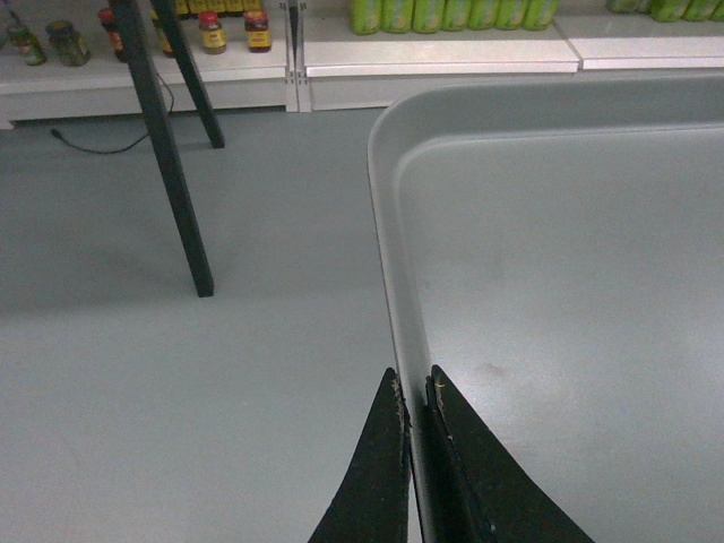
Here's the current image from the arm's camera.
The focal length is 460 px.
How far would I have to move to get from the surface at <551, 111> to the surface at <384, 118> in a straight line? Just about 5.6 cm.
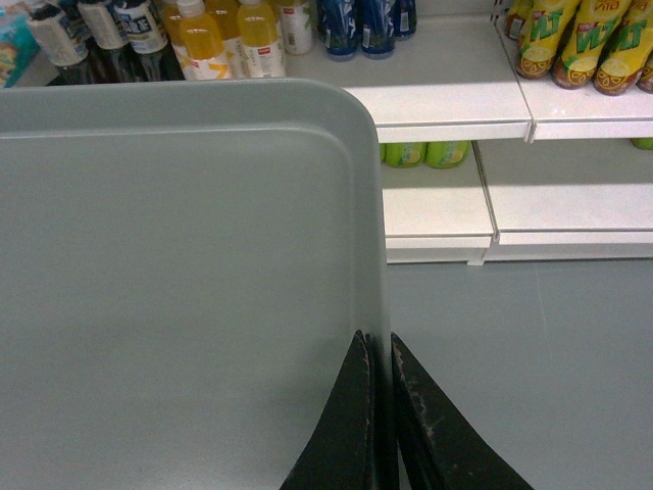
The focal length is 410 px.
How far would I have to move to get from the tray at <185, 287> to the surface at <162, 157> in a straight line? Just about 5.6 cm.
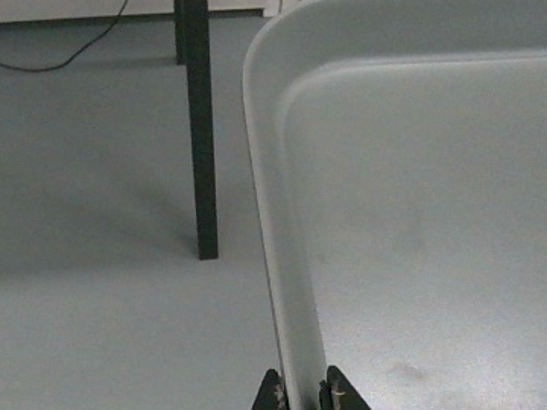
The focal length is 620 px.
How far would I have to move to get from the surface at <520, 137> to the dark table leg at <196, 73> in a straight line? Just about 82.5 cm.
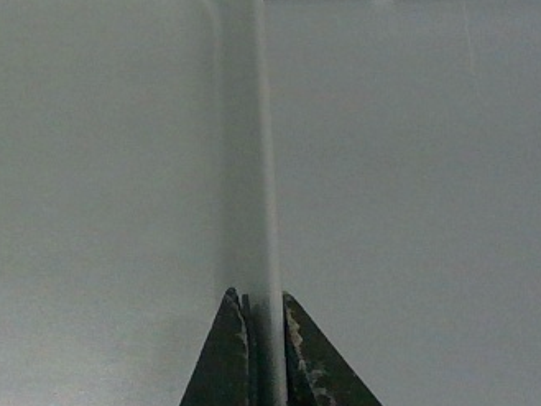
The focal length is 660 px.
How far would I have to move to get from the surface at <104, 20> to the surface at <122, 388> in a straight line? Just about 7.8 cm.
